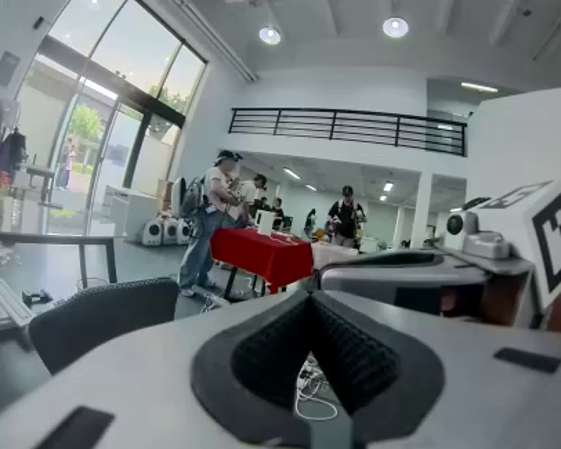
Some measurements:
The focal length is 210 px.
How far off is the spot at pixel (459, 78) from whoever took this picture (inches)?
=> I'd estimate 123.5 inches.
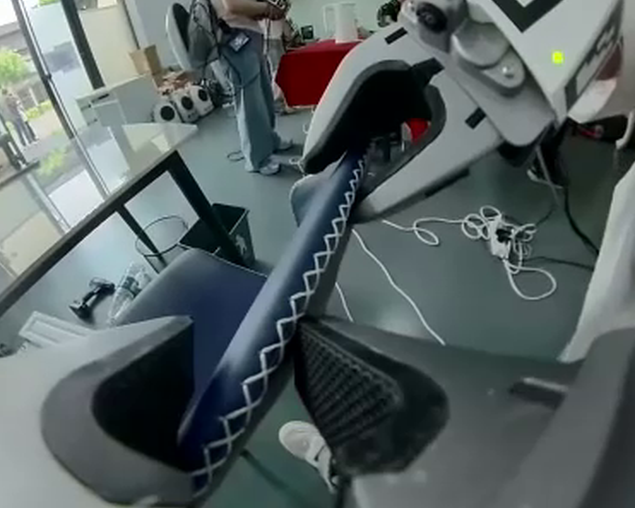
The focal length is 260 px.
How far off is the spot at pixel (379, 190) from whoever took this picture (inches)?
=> I'd estimate 5.7 inches.
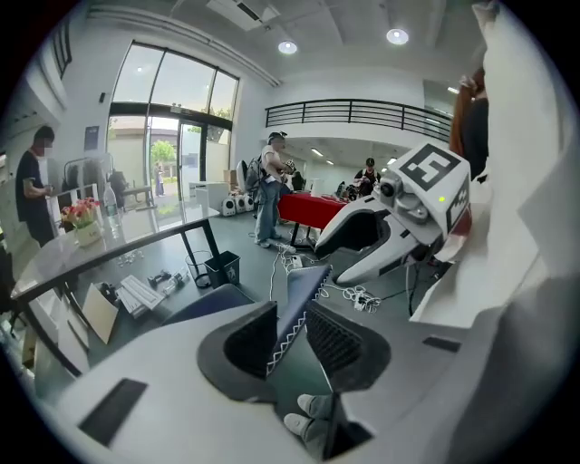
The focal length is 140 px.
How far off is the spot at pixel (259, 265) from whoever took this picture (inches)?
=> I'd estimate 60.3 inches.
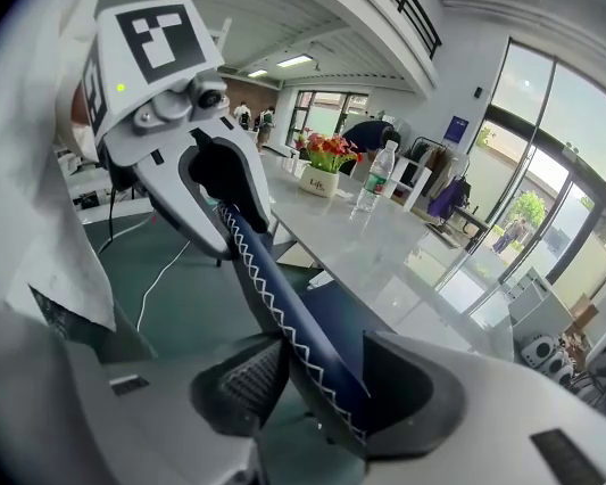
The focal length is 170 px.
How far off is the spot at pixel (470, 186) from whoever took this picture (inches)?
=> I'd estimate 74.7 inches.
